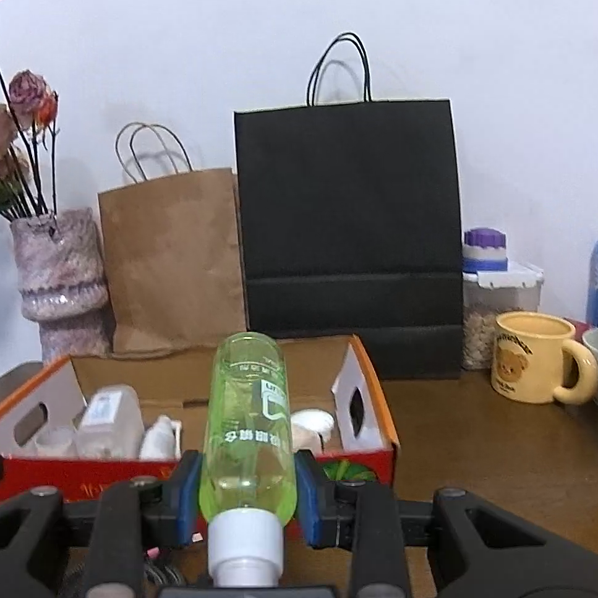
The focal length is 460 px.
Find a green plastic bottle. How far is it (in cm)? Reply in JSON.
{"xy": [248, 468], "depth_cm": 12.2}
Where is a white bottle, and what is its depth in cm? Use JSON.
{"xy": [111, 429], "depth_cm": 34.2}
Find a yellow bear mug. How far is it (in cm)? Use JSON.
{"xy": [533, 345], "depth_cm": 40.6}
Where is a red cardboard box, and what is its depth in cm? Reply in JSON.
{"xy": [331, 373], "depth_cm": 48.5}
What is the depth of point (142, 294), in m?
0.618
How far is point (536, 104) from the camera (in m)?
0.478
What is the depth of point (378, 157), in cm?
45.9
